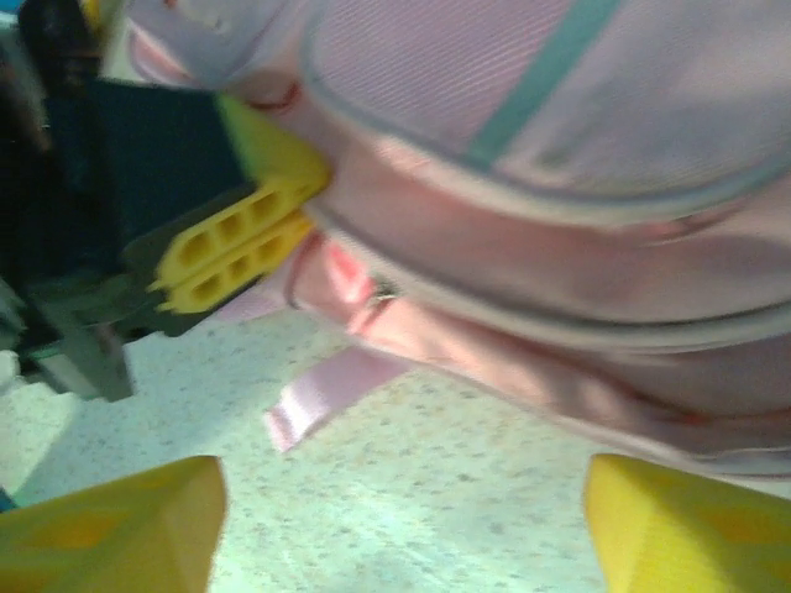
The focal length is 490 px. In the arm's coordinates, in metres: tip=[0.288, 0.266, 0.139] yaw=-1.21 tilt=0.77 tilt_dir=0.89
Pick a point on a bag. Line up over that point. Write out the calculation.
Bag: at (553, 215)
Going straight down, the gripper lands at: (535, 431)
Error right in the image ≈ 0.027 m
Error up in the image ≈ 0.058 m
Image right, in the arm's axes = (cos(yaw), sin(yaw)) = (cos(-1.21), sin(-1.21)) = (0.353, -0.936)
Image up, in the arm's axes = (-sin(yaw), cos(yaw)) = (0.936, 0.353)
Move = error right · image right + error up · image up = 0.027 · (0.353, -0.936) + 0.058 · (0.936, 0.353) = (0.064, -0.005) m
Goal = tip + move = (0.288, 0.266) + (0.064, -0.005) = (0.352, 0.261) m
Length of the move = √(0.064² + (-0.005)²) = 0.064 m
Already lined up (within 0.02 m)? 0.064 ≥ 0.02, so no
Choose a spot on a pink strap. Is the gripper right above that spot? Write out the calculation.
Pink strap: at (359, 377)
Going straight down, the gripper lands at: (535, 431)
Error right in the image ≈ -0.086 m
Error up in the image ≈ 0.025 m
Image right, in the arm's axes = (cos(yaw), sin(yaw)) = (cos(-1.21), sin(-1.21)) = (0.353, -0.936)
Image up, in the arm's axes = (-sin(yaw), cos(yaw)) = (0.936, 0.353)
Move = error right · image right + error up · image up = -0.086 · (0.353, -0.936) + 0.025 · (0.936, 0.353) = (-0.007, 0.089) m
Goal = tip + move = (0.288, 0.266) + (-0.007, 0.089) = (0.281, 0.355) m
Length of the move = √((-0.007)² + 0.089²) = 0.089 m
Lined up (within 0.02 m)? 0.089 ≥ 0.02, so no
